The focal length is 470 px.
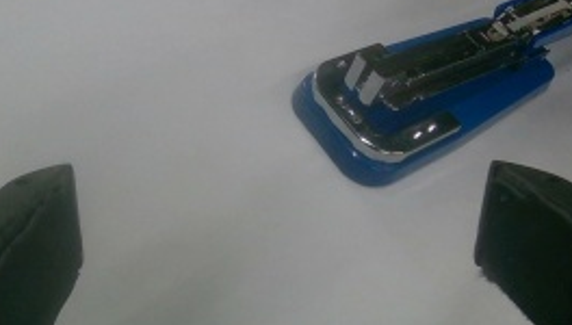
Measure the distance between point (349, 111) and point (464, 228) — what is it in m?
0.064

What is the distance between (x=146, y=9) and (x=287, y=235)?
0.131 metres

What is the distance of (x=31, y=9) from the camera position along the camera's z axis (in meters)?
0.204

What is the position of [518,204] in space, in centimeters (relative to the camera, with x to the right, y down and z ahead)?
(3.9, 0.7, 8.5)

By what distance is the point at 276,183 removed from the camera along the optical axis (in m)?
0.183

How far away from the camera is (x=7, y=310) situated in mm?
63

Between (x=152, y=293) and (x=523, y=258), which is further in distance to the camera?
(x=152, y=293)

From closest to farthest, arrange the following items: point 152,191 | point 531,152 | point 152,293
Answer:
point 152,293, point 152,191, point 531,152

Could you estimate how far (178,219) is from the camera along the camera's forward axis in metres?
0.164

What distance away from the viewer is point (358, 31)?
24.8cm

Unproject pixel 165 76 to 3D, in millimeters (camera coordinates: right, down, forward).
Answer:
(-53, -37, 200)

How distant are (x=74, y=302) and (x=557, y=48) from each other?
0.279 meters

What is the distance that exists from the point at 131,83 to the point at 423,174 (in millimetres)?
129

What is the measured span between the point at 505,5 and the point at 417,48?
0.067m

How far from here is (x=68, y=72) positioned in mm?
189

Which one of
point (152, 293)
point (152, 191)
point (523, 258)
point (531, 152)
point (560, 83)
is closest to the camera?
point (523, 258)

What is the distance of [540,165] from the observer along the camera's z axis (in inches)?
8.79

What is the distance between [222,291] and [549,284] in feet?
0.328

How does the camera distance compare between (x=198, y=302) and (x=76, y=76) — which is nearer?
(x=198, y=302)

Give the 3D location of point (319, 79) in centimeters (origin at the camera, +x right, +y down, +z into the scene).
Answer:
(1.3, -3.5, 19.8)

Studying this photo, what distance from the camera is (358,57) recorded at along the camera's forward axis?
174 millimetres

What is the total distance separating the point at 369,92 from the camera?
17.6 centimetres

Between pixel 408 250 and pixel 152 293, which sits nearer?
pixel 152 293
